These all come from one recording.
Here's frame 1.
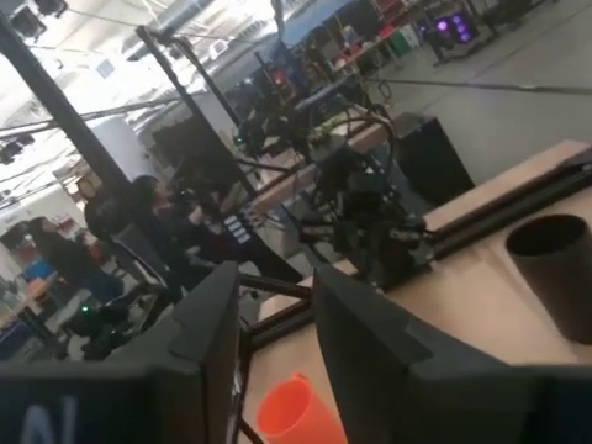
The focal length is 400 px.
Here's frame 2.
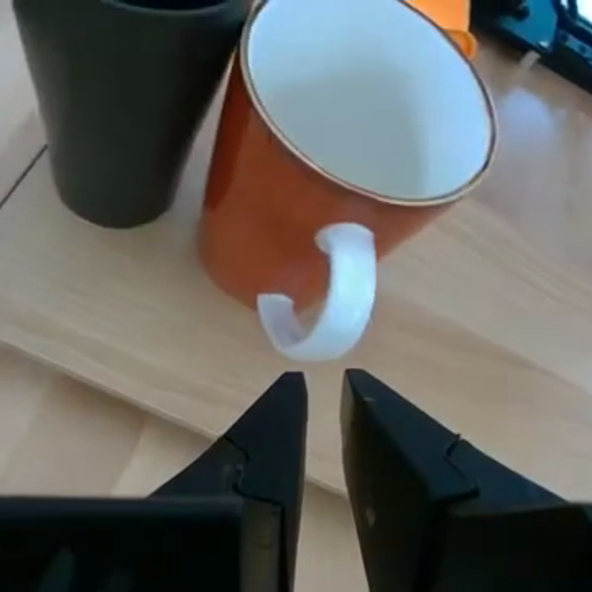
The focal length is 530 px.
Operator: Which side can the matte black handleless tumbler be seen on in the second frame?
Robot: left
